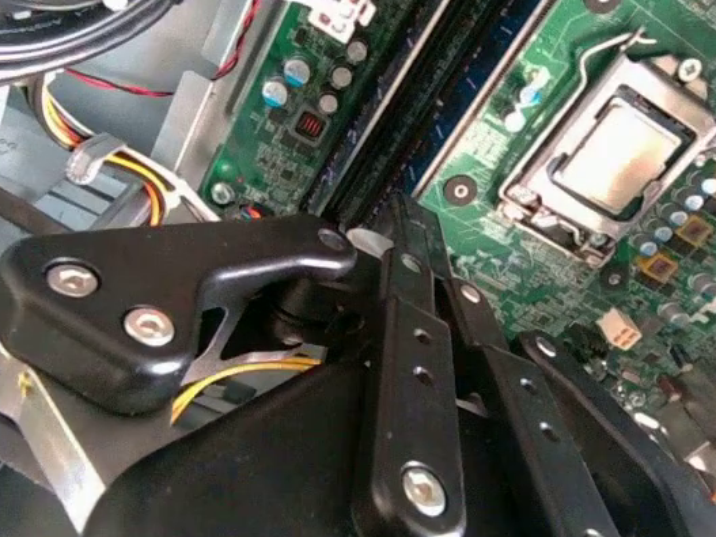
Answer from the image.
What is the range offset of the point at x=679, y=91 behind the point at x=103, y=6?
Answer:
about 5.3 centimetres
What's the z-distance of the point at x=12, y=72 from the camera?
Answer:
about 11.5 centimetres
Estimate how far the point at x=465, y=42 lies from the point at x=196, y=316 in the physical scene.
Answer:
about 12.4 centimetres
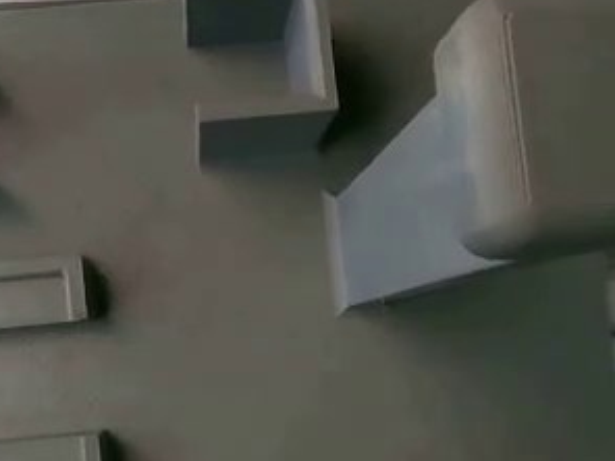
What's the z-distance of the point at x=553, y=231 from the camera?
Answer:
about 9.4 centimetres
Estimate how far the point at x=532, y=146 lies from the point at x=553, y=231 in the physical scene.
Answer:
about 1.0 centimetres
